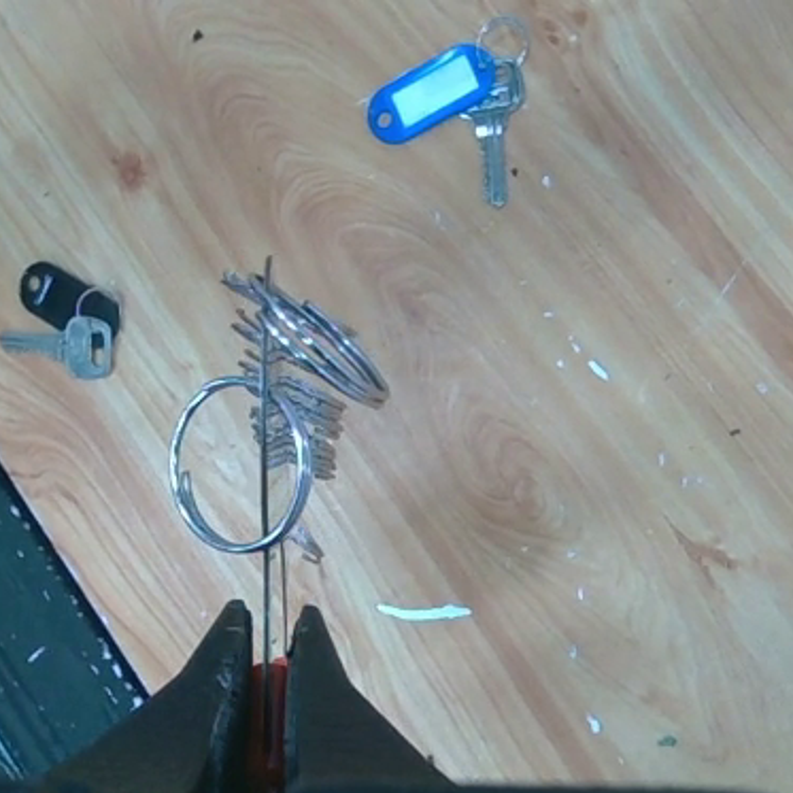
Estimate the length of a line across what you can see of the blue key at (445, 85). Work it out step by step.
True size ~ 4.9 cm
Endpoints: (371, 126), (494, 59)
Apparent size = sqrt((494 - 371)**2 + (126 - 59)**2) = 140 px
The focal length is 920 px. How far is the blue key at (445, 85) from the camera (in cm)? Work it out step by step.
Depth = focal length * true size / apparent size = 920 * 4.9 / 140 = 32.2 cm
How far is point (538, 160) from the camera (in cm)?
32.6
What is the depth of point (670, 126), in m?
0.315
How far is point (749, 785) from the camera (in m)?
0.312
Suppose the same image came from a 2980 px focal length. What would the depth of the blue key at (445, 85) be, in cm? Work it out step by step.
Depth = focal length * true size / apparent size = 2980 * 4.9 / 140 = 104.3 cm
